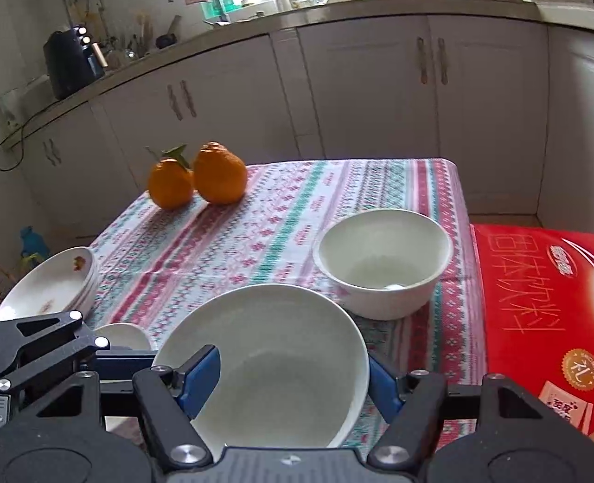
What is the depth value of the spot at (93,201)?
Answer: 1495 mm
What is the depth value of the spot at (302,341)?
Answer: 164 mm
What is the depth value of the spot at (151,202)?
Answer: 583 mm
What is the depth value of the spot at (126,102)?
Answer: 1135 mm
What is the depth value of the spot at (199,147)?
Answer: 1210 mm
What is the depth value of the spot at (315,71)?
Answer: 961 mm
